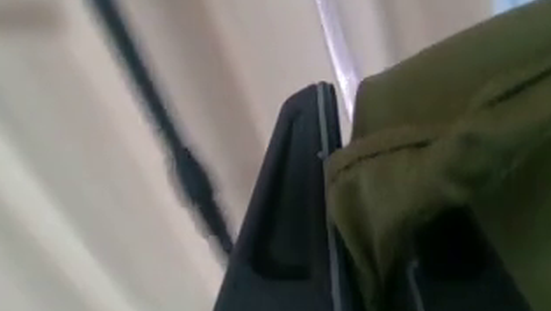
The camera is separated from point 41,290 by 96.7 centimetres.
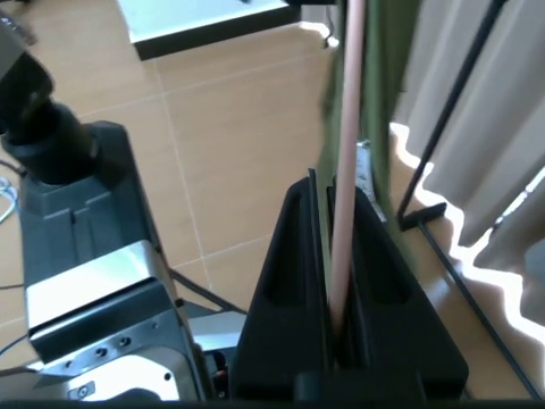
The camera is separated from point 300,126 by 148.7 centimetres.
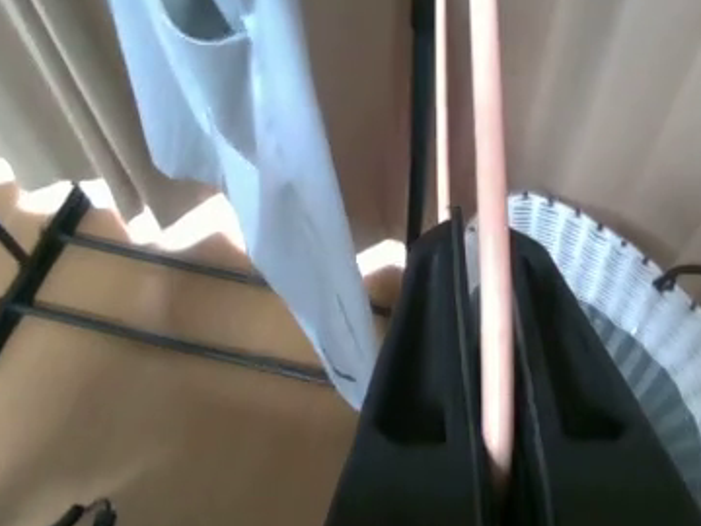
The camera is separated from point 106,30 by 97.8 centimetres.
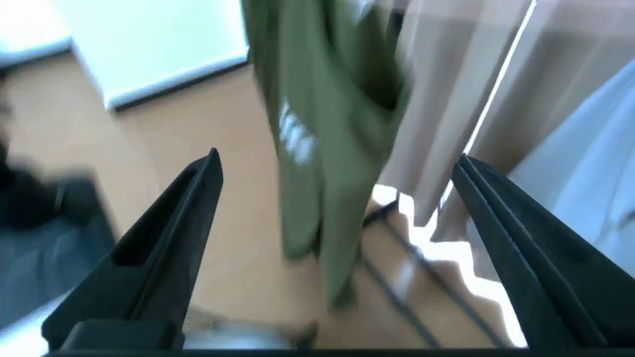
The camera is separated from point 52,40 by 204.1 centimetres.
